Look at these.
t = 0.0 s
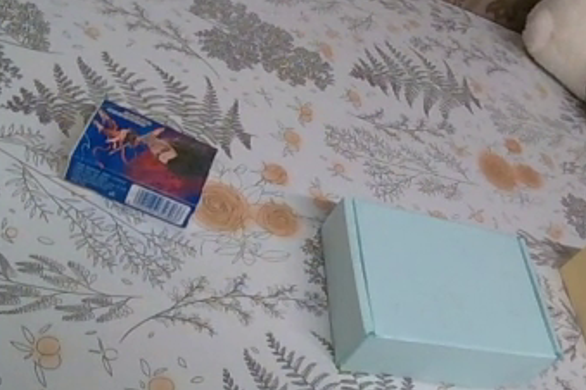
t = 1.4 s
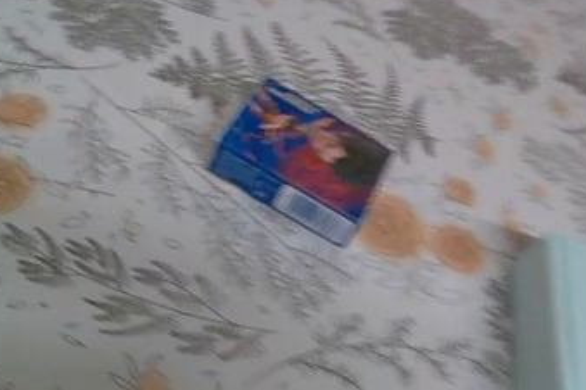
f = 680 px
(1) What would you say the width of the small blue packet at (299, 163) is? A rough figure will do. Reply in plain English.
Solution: Looks like 3 inches.
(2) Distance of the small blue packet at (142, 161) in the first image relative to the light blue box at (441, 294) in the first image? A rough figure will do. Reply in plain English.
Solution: roughly 8 inches
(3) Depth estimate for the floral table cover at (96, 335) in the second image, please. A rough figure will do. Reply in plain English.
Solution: Approximately 10 inches.
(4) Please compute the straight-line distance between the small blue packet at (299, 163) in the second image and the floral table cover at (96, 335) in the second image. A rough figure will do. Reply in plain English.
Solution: Around 4 inches.
